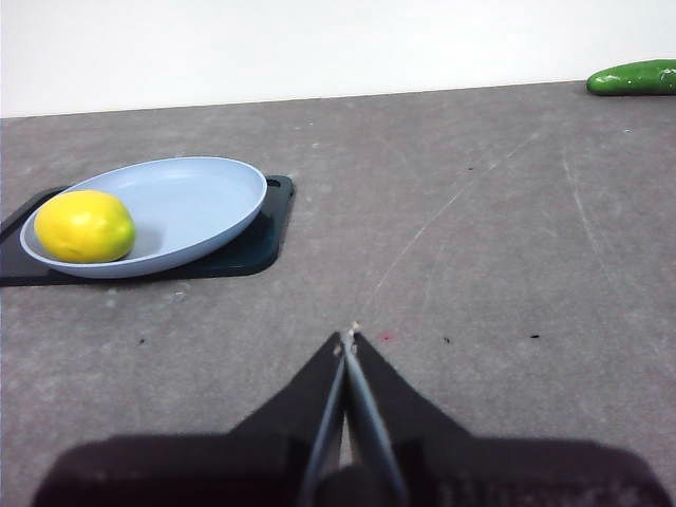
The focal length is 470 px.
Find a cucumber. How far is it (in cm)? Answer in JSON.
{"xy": [634, 77], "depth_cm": 62.0}
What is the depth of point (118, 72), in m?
0.718
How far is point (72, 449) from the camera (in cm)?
25.1
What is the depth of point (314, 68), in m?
0.709
